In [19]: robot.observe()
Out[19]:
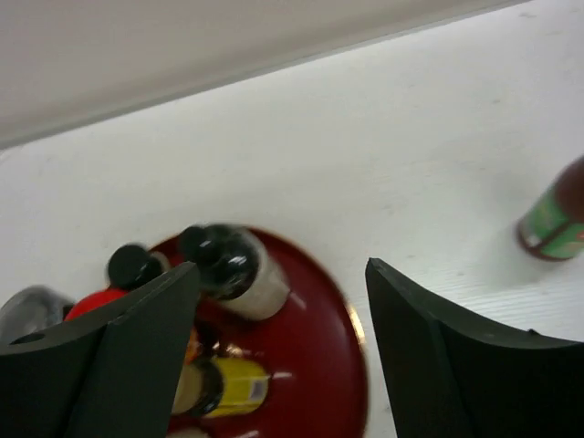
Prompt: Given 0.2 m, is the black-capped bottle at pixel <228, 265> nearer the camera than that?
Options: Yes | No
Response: No

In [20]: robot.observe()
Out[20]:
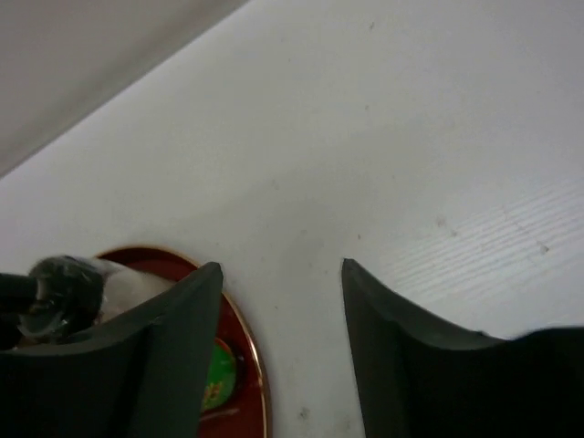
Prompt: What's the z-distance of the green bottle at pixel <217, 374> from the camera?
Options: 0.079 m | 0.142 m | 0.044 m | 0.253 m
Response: 0.253 m

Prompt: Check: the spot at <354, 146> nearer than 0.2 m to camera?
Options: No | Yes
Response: No

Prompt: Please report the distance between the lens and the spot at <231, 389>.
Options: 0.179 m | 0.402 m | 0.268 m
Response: 0.268 m

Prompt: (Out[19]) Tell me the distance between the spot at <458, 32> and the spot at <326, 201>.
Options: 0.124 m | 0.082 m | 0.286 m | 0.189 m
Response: 0.286 m

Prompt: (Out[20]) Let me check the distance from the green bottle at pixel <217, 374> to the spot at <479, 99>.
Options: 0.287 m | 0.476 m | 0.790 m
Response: 0.287 m

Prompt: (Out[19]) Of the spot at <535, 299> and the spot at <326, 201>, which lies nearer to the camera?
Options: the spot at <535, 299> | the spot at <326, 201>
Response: the spot at <535, 299>

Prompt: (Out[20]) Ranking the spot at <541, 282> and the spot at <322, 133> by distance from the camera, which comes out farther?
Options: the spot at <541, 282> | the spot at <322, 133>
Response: the spot at <322, 133>

